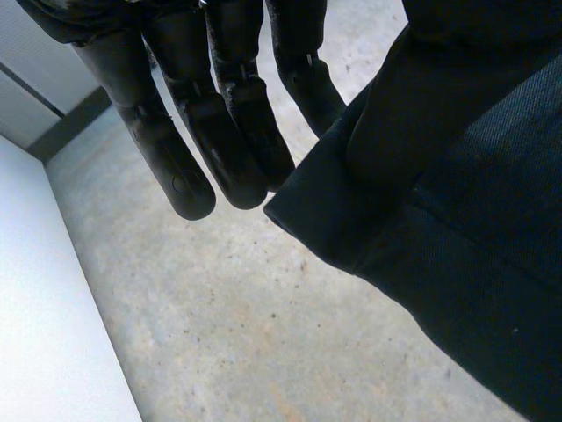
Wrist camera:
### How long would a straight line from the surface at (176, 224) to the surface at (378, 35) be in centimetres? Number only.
70.7

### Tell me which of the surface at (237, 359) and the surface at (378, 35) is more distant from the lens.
surface at (378, 35)

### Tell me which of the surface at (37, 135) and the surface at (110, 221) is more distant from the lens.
surface at (37, 135)

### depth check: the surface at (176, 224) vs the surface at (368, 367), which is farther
surface at (176, 224)

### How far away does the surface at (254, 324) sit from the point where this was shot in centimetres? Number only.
62.6

